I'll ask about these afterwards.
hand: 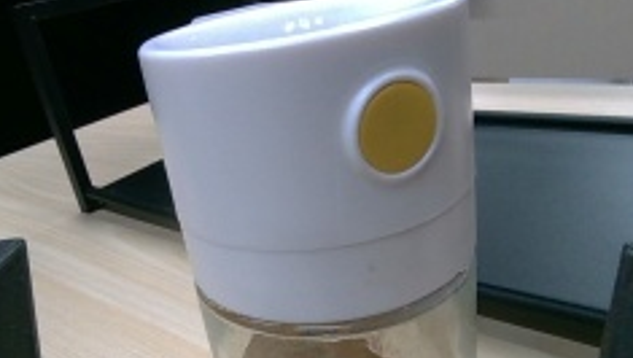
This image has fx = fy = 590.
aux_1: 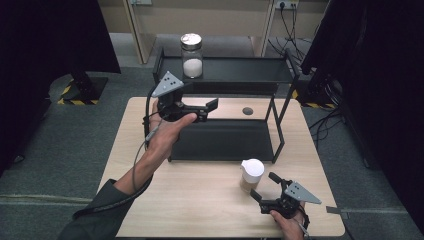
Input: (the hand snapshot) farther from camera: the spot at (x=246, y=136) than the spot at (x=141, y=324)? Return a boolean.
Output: false
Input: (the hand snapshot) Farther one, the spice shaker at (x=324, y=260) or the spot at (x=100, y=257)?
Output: the spot at (x=100, y=257)
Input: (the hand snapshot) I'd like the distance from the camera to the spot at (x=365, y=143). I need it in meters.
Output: ~0.101 meters
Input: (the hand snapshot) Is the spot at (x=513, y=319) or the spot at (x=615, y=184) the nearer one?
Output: the spot at (x=513, y=319)
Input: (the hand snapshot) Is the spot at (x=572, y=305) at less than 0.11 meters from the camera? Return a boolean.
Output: false
